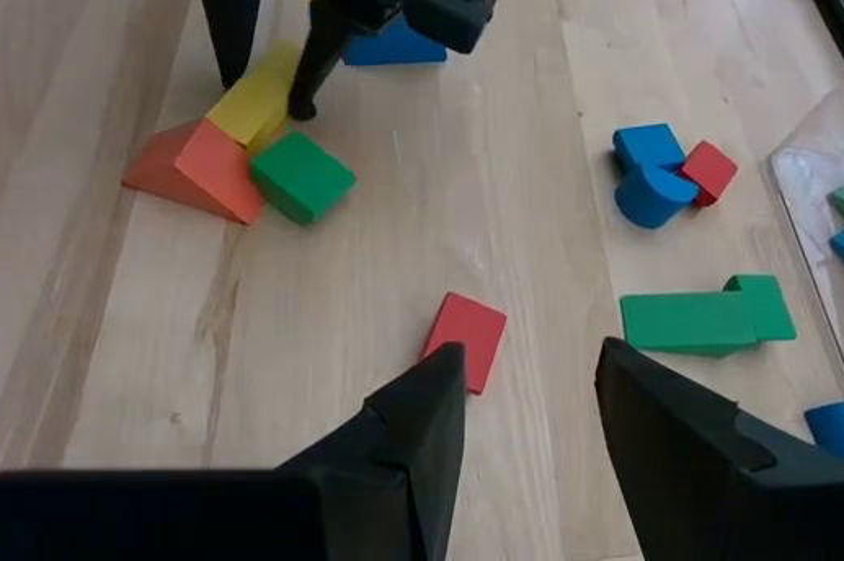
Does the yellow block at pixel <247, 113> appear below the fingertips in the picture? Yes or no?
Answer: No.
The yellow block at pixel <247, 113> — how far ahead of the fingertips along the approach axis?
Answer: 16.6cm.
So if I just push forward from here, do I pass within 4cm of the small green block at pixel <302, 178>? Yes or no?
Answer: No.
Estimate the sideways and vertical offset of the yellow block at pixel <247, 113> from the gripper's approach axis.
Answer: Left 12.5cm and up 3.7cm.
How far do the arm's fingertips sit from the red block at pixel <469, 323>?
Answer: 12.6cm.
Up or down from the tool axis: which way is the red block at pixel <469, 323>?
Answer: Down.
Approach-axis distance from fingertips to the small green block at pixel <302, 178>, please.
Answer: 14.4cm.
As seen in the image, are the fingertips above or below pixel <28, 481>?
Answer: Above.
